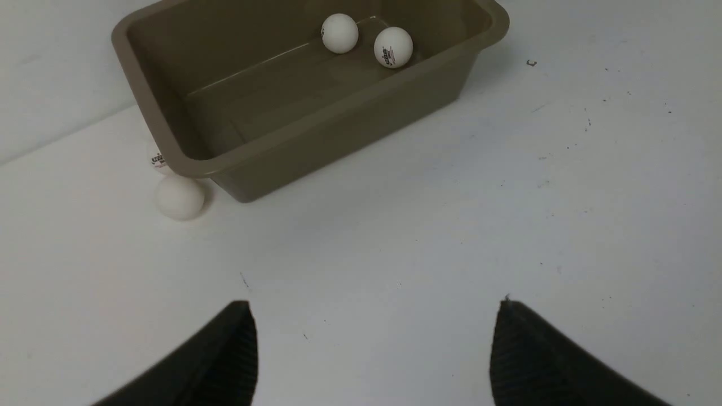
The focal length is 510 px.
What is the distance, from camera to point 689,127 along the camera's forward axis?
0.50 meters

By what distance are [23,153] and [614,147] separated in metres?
0.58

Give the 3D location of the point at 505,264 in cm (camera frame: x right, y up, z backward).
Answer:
(11.7, -4.5, -41.9)

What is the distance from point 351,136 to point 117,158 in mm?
239

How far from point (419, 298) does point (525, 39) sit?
1.152ft

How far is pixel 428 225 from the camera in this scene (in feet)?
1.46

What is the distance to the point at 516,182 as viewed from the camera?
0.47 m

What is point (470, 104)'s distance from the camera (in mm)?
529

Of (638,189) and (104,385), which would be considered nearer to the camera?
(104,385)

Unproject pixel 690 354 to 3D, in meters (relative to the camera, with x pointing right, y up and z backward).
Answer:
(0.238, -0.105, -0.371)

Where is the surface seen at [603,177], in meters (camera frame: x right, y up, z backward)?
(0.220, 0.029, -0.467)

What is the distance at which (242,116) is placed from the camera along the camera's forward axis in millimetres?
505

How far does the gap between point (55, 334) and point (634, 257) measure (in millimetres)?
465

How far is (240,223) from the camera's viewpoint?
17.81 inches

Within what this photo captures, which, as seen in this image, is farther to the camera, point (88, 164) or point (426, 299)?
point (88, 164)

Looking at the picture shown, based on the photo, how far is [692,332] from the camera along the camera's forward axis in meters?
0.38

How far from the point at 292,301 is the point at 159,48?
0.27 metres

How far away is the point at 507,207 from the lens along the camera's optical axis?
45.2cm

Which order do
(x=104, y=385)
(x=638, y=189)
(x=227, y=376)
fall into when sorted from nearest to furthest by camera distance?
(x=227, y=376) → (x=104, y=385) → (x=638, y=189)

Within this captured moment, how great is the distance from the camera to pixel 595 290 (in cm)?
40.3

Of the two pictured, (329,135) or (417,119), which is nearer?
(329,135)

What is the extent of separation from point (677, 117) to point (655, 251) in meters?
0.17

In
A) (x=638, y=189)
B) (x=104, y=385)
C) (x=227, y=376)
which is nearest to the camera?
(x=227, y=376)
